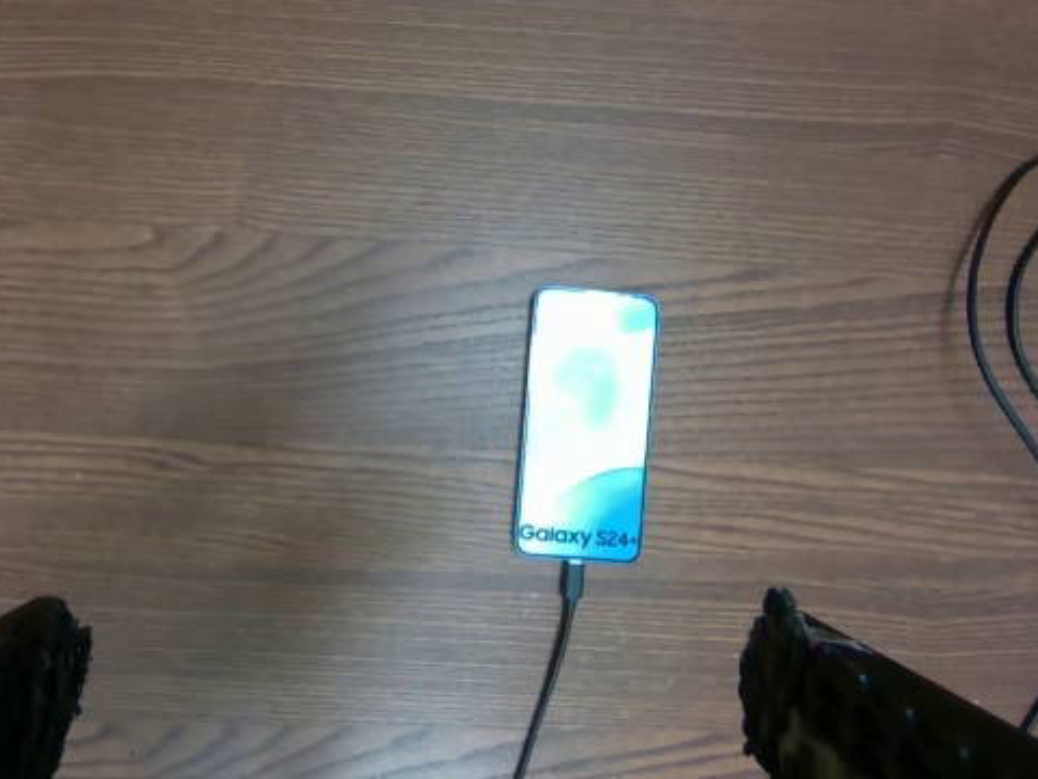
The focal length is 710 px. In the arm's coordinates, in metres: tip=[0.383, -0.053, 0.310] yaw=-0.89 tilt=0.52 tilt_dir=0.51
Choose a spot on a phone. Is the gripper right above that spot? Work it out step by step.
Phone: at (591, 338)
Spot straight below the gripper: (371, 476)
Gap right in the picture ≈ 0.128 m
Gap up in the picture ≈ 0.082 m
Picture right, in the arm's axes = (cos(yaw), sin(yaw)) = (cos(-0.89), sin(-0.89)) = (0.629, -0.777)
Picture up, in the arm's axes = (-sin(yaw), cos(yaw)) = (0.777, 0.629)
Move = gap right * picture right + gap up * picture up = 0.128 * (0.629, -0.777) + 0.082 * (0.777, 0.629) = (0.144, -0.048) m
Target = tip + move = (0.383, -0.053) + (0.144, -0.048) = (0.527, -0.101) m
Distance to move = sqrt(0.144^2 + (-0.048)^2) = 0.152 m
Lined up (within 0.02 m)? 0.152 >= 0.02, so no
